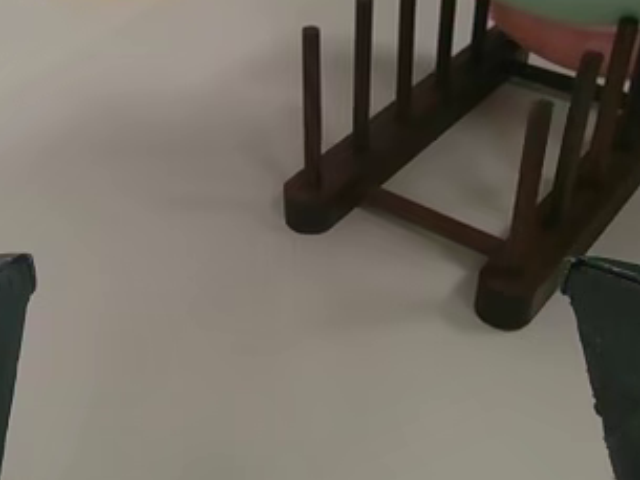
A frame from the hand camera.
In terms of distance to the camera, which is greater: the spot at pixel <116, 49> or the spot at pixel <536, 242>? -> The spot at pixel <116, 49>.
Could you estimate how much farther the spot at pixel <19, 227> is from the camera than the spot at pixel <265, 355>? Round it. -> Approximately 6 centimetres.
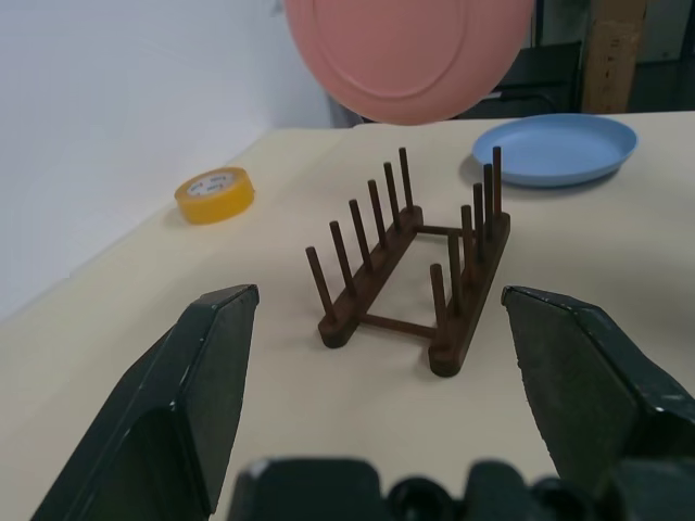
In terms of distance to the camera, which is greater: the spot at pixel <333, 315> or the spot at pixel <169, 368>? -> The spot at pixel <333, 315>.
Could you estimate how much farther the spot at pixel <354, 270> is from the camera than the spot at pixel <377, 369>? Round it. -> Approximately 11 centimetres.
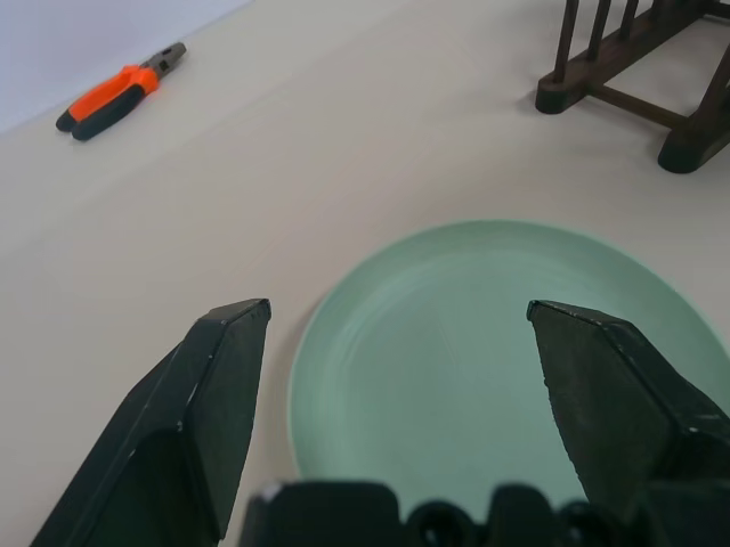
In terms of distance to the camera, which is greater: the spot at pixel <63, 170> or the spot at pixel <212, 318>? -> The spot at pixel <63, 170>.
